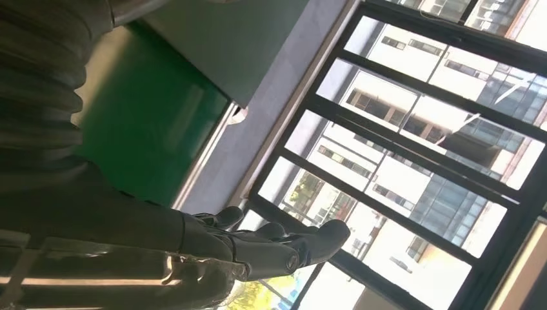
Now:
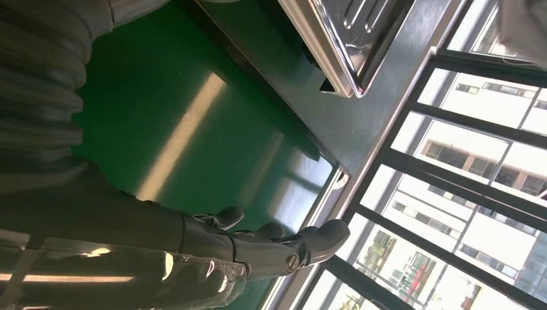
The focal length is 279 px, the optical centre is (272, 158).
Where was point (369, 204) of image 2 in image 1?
[295, 148]
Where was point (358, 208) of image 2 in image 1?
[283, 151]
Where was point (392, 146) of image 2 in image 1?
[318, 93]
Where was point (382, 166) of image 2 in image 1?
[307, 111]
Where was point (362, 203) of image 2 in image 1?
[286, 146]
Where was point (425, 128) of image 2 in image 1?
[351, 77]
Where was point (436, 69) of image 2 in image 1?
[364, 17]
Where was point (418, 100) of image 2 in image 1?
[345, 47]
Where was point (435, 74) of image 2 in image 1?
[363, 22]
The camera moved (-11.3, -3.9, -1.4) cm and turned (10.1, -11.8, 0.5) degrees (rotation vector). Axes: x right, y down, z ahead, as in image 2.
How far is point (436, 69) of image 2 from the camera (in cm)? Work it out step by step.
Match in image 1: (364, 17)
Lens distortion: small
With the camera's turn undone = (364, 17) rotated by (-10.1, 11.8, -0.5) degrees = (423, 64)
Parallax in x = 423 - 436 = -13 px
Pixels from centre = 423 - 272 = 151 px
Depth = (focal length × move right - pixels from centre × move ahead) / parallax = (279 × (-11.3) - 151 × (-1.4)) / (-13) = (-3152.7 - (-211.4)) / (-13) = -2941.3 / (-13) = 226.3 cm
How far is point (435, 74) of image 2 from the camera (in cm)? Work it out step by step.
Match in image 1: (363, 22)
Lens distortion: small
With the camera's turn undone = (363, 22) rotated by (-10.1, 11.8, -0.5) degrees = (422, 68)
Parallax in x = 422 - 435 = -13 px
Pixels from centre = 422 - 272 = 150 px
Depth = (focal length × move right - pixels from centre × move ahead) / parallax = (279 × (-11.3) - 150 × (-1.4)) / (-13) = (-3152.7 - (-210)) / (-13) = -2942.7 / (-13) = 226.4 cm
